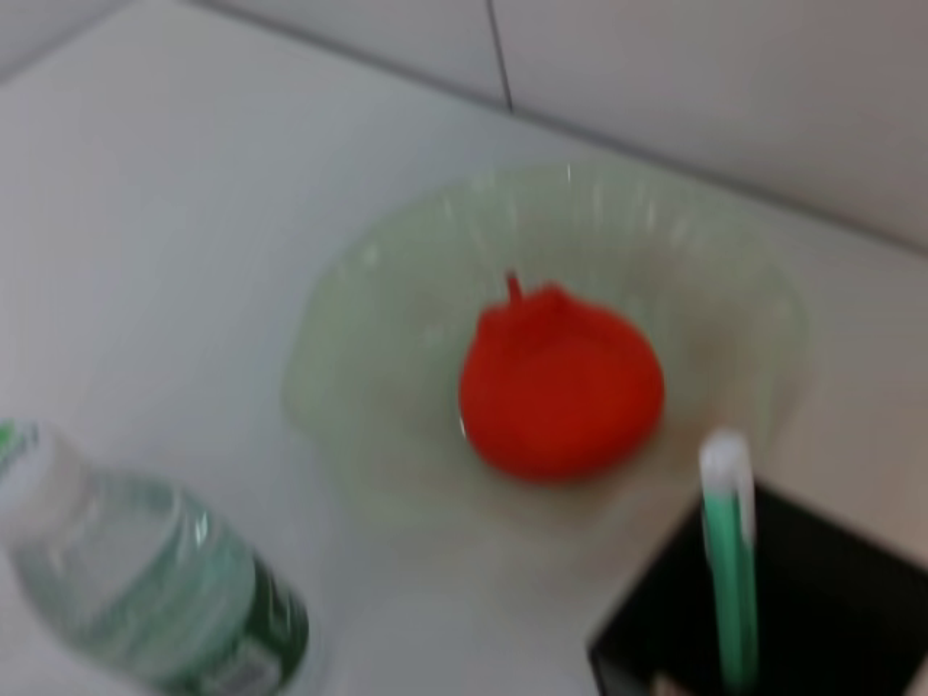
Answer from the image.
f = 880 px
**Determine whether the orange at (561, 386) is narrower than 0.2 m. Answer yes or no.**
Yes

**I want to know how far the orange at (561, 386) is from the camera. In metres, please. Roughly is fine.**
That's 0.34 m.

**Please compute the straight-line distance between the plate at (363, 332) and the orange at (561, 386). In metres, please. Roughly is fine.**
I'd say 0.12 m.

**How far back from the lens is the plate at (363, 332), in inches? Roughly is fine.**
Somewhere near 16 in.

